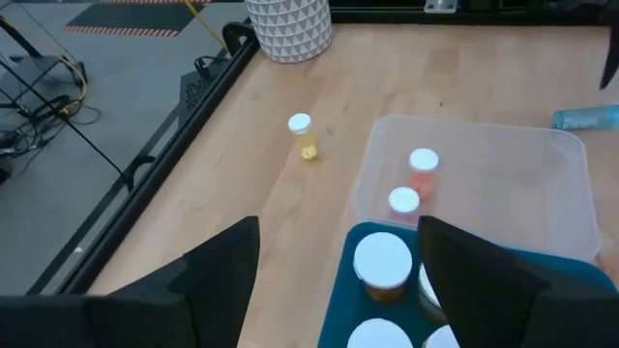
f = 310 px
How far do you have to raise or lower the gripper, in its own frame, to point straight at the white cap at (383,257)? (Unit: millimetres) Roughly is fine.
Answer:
88 mm down.
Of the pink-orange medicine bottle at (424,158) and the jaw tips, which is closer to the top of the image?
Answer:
The pink-orange medicine bottle at (424,158).
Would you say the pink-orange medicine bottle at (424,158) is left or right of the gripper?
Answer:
Right.
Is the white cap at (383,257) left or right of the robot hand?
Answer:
Right.
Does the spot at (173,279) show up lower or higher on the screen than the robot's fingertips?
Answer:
Lower.
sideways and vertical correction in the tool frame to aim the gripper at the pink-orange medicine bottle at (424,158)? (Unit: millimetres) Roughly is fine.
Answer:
96 mm right, then 29 mm down.
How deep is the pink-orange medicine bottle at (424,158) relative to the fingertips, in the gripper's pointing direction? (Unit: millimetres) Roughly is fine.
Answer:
189 mm.
